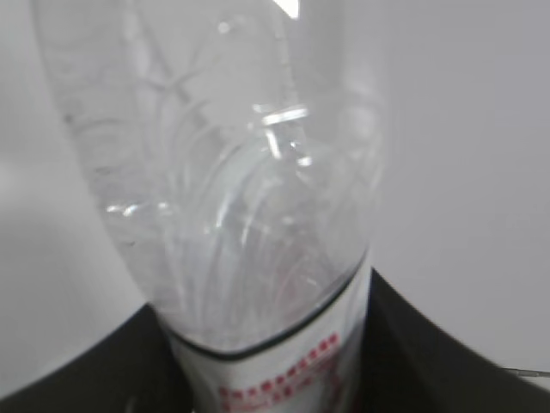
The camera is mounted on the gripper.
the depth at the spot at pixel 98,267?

0.349 meters

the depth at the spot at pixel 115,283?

0.363 meters

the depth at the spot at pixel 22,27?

0.287 meters

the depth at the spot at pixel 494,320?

0.322 meters

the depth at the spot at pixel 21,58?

0.286 meters

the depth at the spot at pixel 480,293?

0.318 meters

